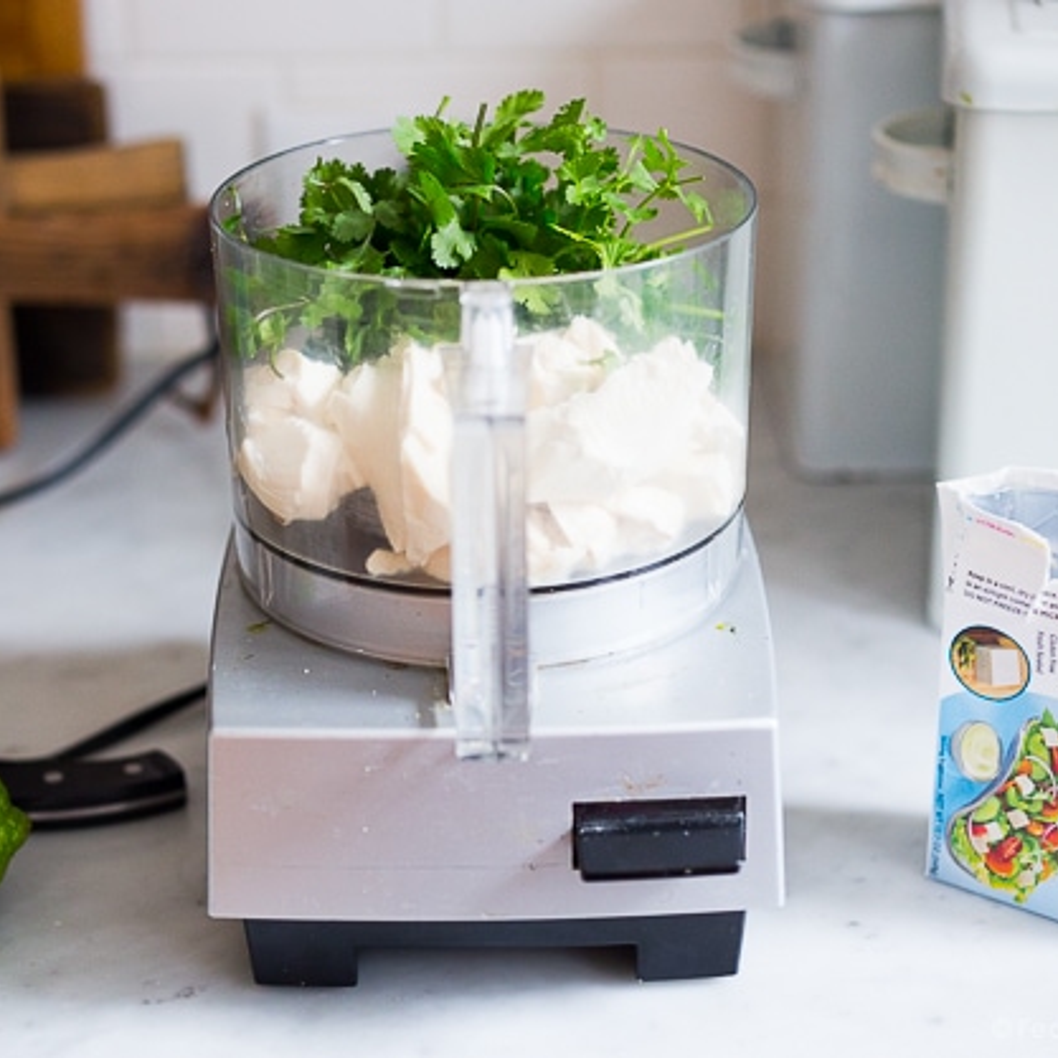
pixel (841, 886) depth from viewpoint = 41.2in
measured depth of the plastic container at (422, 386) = 37.7in
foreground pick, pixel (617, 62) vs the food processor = the food processor
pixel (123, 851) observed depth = 42.5in
